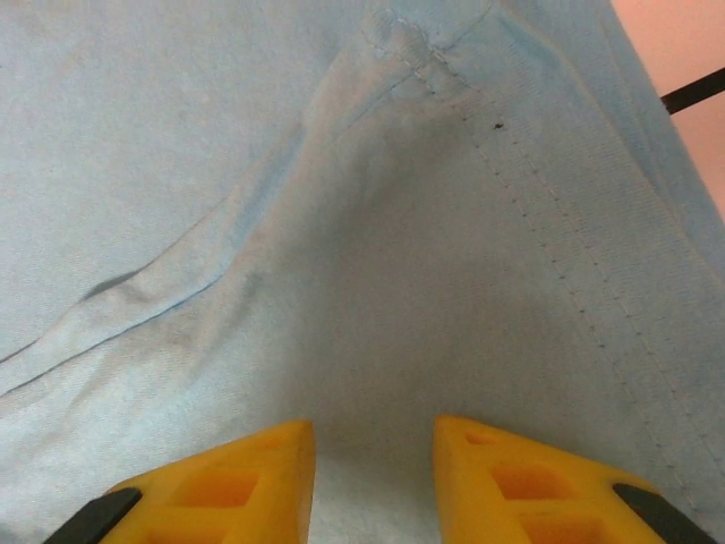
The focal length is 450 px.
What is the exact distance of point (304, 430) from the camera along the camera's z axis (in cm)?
8.4

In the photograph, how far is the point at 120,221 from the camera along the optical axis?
0.127 meters

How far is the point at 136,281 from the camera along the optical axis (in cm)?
12.5

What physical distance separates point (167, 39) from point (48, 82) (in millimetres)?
45

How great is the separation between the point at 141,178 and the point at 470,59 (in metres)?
0.092

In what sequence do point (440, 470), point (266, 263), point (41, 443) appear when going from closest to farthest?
point (440, 470), point (266, 263), point (41, 443)

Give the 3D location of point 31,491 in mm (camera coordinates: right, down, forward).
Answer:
(-101, 65, 135)

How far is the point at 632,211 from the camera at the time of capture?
0.289 feet

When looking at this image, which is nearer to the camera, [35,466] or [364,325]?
[364,325]

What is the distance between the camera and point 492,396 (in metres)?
0.094

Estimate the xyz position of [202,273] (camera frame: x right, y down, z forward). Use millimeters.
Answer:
(-42, -1, 118)

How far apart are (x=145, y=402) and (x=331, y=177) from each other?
80 mm

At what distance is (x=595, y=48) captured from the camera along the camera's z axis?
0.090 meters

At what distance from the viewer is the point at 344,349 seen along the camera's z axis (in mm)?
104

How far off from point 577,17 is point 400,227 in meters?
0.056

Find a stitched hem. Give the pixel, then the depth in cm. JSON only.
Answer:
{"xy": [566, 227], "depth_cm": 9.1}

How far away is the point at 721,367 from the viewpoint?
83 millimetres
